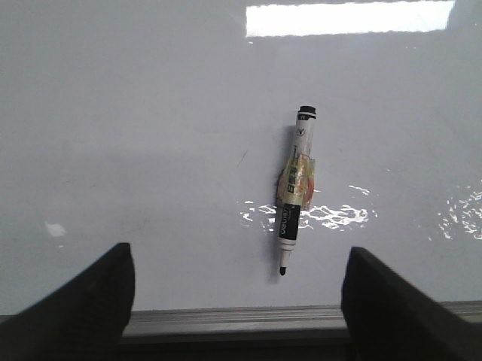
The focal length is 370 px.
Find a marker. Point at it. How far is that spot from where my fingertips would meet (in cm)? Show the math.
Where the fingertips would meet: pixel (240, 270), depth ~ 11.6 cm
Marker: pixel (294, 191), depth ~ 29.3 cm
Ahead = object depth - fingertip depth = 29.3 - 11.6 = 17.7 cm
Right of the fingertips ~ 4.2 cm
Down from the fingertips ~ -1.2 cm
Total distance = sqrt(ahead**2 + right**2 + down**2) = sqrt(17.7**2 + 4.2**2 + (-1.2)**2) = 18.2 cm
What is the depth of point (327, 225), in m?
0.317
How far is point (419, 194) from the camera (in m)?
0.323
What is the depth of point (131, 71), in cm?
31.9
